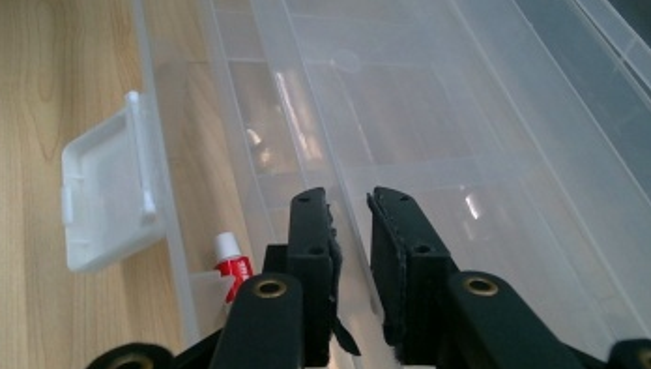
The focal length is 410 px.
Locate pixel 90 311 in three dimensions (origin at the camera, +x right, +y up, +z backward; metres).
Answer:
(-0.127, -0.069, -0.214)

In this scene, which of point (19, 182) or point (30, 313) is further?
point (19, 182)

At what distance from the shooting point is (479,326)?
0.061 meters

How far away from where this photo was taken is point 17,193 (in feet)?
0.764

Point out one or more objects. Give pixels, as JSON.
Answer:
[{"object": "small red-and-white tube", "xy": [229, 270]}, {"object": "clear plastic case", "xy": [442, 88]}]

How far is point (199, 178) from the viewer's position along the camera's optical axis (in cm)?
27.8

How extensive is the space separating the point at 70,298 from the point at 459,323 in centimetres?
22.2

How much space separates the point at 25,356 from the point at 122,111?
131 millimetres

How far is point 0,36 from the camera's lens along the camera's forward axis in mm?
283

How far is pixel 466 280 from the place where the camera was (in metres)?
0.073

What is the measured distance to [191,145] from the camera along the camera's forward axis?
290mm

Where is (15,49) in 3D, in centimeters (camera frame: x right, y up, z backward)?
(-21.9, 9.5, -28.2)

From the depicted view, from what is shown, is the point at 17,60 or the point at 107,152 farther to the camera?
the point at 17,60

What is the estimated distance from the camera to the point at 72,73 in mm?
287

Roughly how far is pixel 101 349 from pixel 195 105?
179 mm

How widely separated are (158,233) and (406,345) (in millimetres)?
118

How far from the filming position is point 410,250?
78mm

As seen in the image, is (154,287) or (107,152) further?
(154,287)
